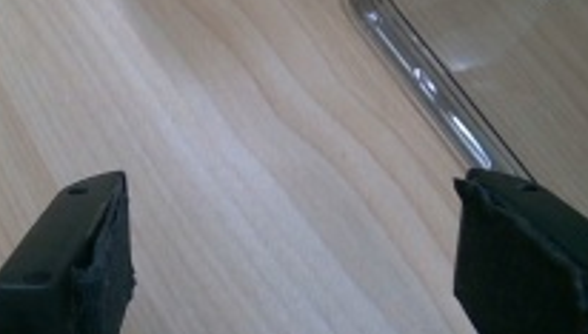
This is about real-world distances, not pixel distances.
How much is the distance from the spot at (349, 52) to the spot at (32, 9)? Answer in a sentence.
Answer:
From the spot at (349, 52) to the spot at (32, 9) it is 10.4 centimetres.
How much is the distance from the spot at (538, 304) to the spot at (161, 229)? Answer in a sentence.
Answer:
From the spot at (538, 304) to the spot at (161, 229) it is 10.8 centimetres.
How much is the distance from the spot at (395, 192) to the spot at (449, 135)? Answer in a sentence.
Answer:
From the spot at (395, 192) to the spot at (449, 135) it is 3.2 centimetres.
The spot at (395, 192) is how far from the camera? Answer in a sentence.
Answer:
The camera sees the spot at (395, 192) at a depth of 19.6 centimetres.
